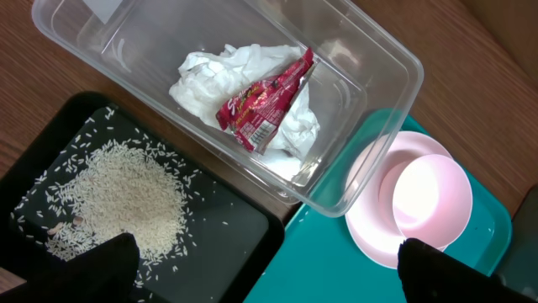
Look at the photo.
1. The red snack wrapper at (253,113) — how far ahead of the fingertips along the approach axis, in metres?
approximately 0.216 m
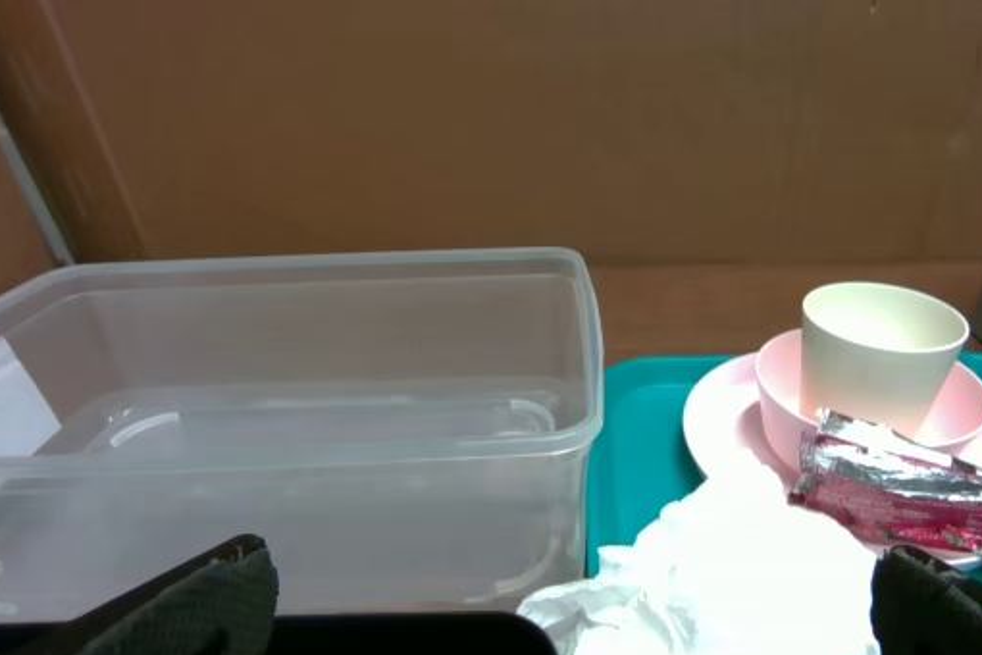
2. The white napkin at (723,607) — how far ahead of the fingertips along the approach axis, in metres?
approximately 0.097 m
